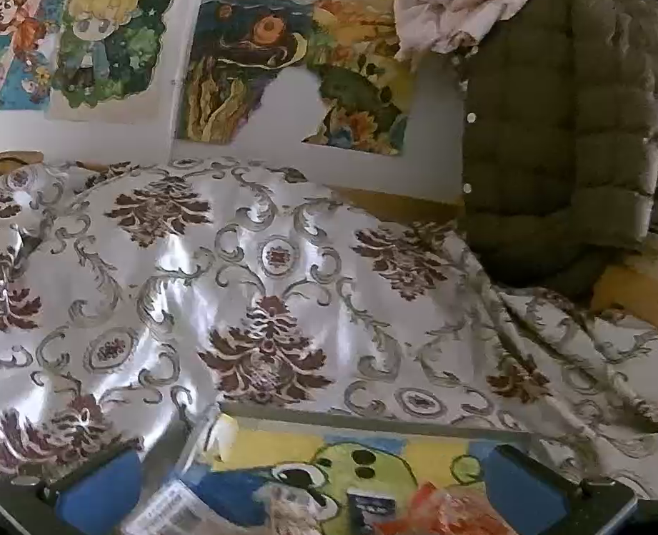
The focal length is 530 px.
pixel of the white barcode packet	(172,513)
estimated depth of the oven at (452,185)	Not in the image.
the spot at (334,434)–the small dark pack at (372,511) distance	12.5 cm.
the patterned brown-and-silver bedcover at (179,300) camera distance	66.5 cm.
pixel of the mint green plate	Mint green plate not visible.
